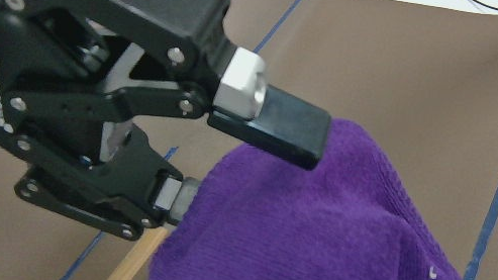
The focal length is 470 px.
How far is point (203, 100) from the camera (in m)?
0.164
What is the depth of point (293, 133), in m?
0.175
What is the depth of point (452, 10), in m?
0.674
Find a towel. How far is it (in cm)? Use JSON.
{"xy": [287, 261], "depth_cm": 17.1}
